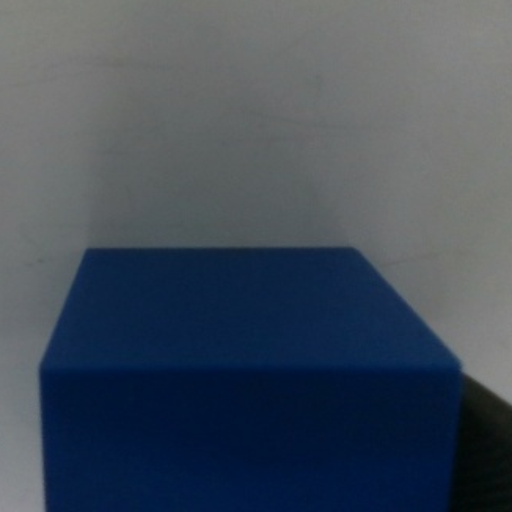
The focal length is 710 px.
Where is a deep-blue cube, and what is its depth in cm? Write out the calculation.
Position in the image: (250, 377)
Edge pixels: (41, 380), (460, 380)
Span in pixels = 460 - 41 = 419 px
Physical span ≈ 5.8 cm
Distance from the camera = focal length × physical span / span in pixels = 710 × 5.8 / 419 = 9.8 cm
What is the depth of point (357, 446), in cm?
9.9
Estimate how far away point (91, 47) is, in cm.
13.3
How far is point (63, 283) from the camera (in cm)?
14.7
